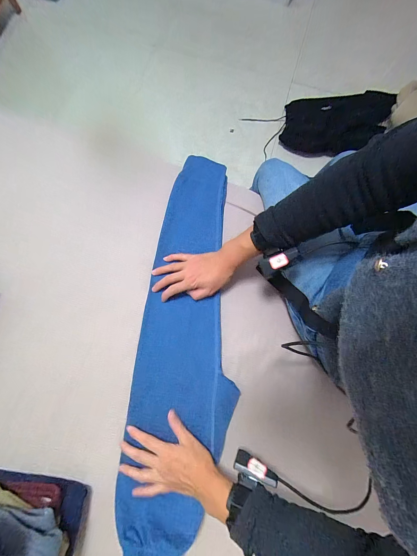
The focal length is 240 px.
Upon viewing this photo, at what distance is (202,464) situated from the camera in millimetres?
381

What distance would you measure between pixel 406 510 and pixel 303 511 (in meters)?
0.27

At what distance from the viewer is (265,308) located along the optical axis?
1.668ft

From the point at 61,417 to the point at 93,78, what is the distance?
5.028 feet

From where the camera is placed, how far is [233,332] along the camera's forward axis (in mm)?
494

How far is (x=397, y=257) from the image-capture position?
0.22 m

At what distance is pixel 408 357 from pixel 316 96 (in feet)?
4.34

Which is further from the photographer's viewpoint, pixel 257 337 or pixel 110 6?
pixel 110 6

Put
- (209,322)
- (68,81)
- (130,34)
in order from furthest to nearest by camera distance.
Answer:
(68,81), (130,34), (209,322)

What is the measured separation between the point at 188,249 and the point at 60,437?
0.46 meters

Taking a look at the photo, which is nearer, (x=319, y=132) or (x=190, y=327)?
(x=190, y=327)

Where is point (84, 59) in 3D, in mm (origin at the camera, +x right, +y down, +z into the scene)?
(-585, -1035, 1113)

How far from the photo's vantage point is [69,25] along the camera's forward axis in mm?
1014

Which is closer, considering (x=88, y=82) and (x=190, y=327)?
(x=190, y=327)

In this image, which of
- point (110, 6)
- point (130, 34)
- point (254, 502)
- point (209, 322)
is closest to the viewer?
point (254, 502)

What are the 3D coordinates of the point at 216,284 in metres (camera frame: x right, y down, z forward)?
(0.015, 0.012, 0.449)

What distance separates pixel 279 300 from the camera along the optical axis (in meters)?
0.51

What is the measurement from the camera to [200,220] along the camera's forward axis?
0.53 metres

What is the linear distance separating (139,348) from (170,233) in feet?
0.80

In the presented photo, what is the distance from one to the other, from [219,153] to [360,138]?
0.69 m

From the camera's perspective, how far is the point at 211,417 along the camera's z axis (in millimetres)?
427

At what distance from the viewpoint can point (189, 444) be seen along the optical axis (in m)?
0.40

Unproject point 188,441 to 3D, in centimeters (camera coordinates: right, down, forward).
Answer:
(-3.5, 28.3, 40.7)
